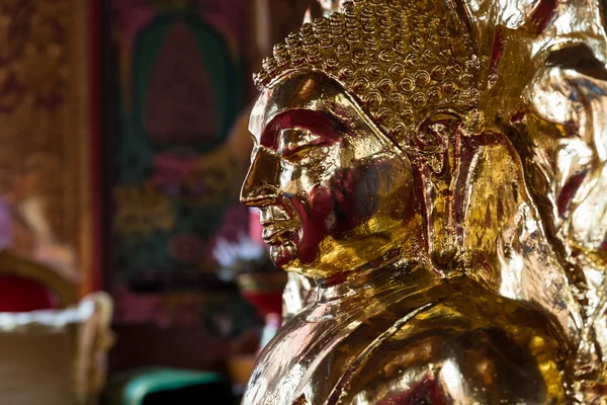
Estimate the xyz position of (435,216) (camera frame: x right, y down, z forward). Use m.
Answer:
(0.07, 0.01, 0.47)

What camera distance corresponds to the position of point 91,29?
366 cm

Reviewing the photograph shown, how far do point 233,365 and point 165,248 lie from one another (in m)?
0.96

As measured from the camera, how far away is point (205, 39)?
3.81m

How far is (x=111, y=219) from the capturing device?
144 inches

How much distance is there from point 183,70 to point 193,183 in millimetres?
515

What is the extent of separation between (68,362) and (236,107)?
5.83 ft

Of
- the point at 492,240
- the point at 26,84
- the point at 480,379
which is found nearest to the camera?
the point at 480,379

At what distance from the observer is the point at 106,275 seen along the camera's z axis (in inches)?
144

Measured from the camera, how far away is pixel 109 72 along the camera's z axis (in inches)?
146

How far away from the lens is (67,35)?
364 centimetres

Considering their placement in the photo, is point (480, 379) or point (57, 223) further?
point (57, 223)

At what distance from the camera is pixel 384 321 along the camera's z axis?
0.44 metres

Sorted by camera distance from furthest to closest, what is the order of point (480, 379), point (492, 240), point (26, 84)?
point (26, 84) > point (492, 240) > point (480, 379)

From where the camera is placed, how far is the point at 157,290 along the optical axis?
3.69 m

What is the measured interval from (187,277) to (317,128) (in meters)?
3.33

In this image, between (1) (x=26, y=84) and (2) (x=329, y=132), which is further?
(1) (x=26, y=84)

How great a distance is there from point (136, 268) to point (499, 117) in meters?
3.35

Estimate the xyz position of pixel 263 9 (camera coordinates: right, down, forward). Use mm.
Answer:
(-174, -837, 3625)

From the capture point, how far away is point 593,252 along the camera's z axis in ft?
1.38

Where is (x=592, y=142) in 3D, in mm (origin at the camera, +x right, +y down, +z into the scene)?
(146, -30, 422)

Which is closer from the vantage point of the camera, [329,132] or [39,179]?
[329,132]

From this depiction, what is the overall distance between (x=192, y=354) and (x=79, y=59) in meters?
1.41
